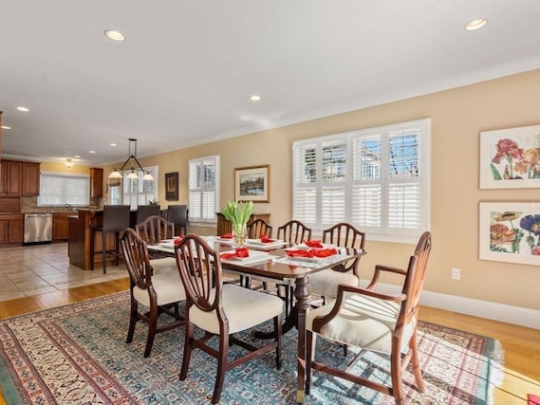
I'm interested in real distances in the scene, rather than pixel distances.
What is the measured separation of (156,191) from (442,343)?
6925mm

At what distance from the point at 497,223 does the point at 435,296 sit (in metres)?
1.02

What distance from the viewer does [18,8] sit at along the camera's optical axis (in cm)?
203

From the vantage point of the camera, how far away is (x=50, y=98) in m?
3.80

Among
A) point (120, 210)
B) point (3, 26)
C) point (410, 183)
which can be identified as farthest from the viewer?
point (120, 210)

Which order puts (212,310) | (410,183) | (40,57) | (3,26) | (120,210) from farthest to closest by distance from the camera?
1. (120,210)
2. (410,183)
3. (40,57)
4. (3,26)
5. (212,310)

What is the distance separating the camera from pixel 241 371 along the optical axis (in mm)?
2057

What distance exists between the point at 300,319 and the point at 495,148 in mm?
2666

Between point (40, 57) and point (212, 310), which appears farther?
point (40, 57)

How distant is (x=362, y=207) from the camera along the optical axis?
12.7ft

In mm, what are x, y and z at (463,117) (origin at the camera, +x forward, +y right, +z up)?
(3112, 2069, 912)

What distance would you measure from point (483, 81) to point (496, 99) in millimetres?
232

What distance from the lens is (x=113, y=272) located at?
5029mm

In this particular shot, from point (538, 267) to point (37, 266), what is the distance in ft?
24.0

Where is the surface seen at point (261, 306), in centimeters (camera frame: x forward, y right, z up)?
(197, -6, -70)

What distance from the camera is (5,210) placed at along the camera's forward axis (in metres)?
8.16

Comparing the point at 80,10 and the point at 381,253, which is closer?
the point at 80,10

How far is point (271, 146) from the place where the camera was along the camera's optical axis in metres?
4.95

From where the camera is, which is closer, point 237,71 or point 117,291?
point 237,71

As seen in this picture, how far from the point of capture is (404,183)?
11.4 ft

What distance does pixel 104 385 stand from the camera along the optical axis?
1.91 metres

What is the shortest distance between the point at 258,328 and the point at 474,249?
93.4 inches

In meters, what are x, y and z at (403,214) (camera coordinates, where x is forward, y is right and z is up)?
(3.51, 1.61, -0.15)
